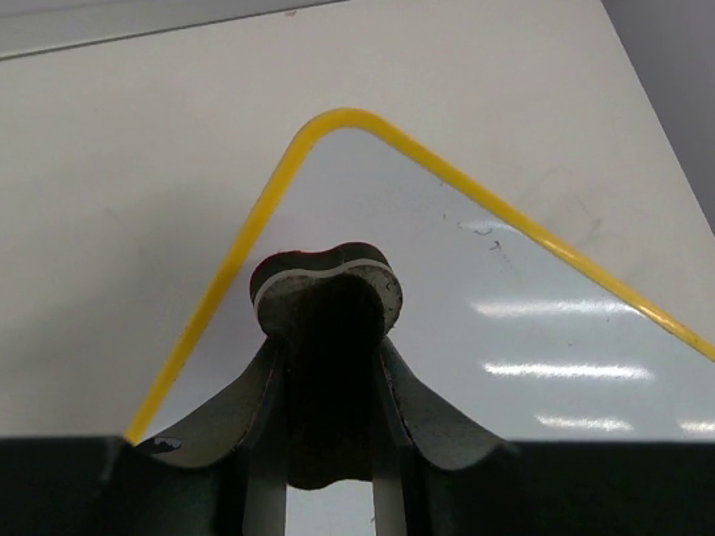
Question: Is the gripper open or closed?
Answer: The gripper is closed around a dark object with a wavy outline.

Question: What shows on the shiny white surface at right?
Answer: bright streaks of reflected light

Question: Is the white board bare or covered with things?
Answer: mostly bare, with a few small marks

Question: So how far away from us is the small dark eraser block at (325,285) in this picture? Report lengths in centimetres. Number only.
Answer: 13.1

